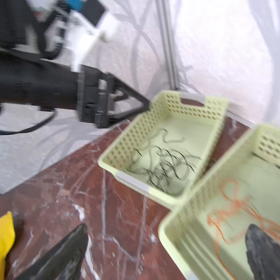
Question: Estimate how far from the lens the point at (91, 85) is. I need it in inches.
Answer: 8 in

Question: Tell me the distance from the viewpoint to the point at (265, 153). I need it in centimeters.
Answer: 31 cm

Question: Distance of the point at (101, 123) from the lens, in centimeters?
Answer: 22 cm

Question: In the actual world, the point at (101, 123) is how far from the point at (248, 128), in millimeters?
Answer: 393 mm

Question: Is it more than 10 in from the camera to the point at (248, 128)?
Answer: Yes

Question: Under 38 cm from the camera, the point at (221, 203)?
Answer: Yes

